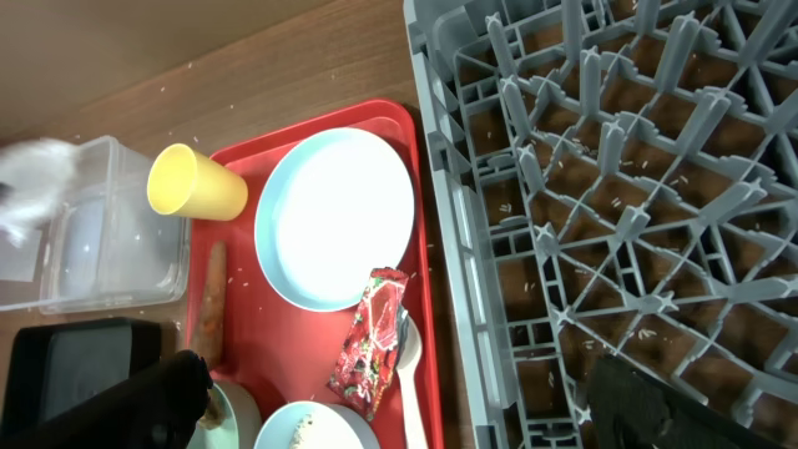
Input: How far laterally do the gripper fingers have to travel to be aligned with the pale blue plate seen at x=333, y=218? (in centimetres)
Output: Left by 6.6 centimetres.
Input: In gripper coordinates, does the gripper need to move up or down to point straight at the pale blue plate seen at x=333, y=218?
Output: Down.
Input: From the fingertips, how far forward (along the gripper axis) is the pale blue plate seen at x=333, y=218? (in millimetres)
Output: Approximately 310 millimetres.
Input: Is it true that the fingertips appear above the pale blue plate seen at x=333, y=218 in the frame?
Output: No.
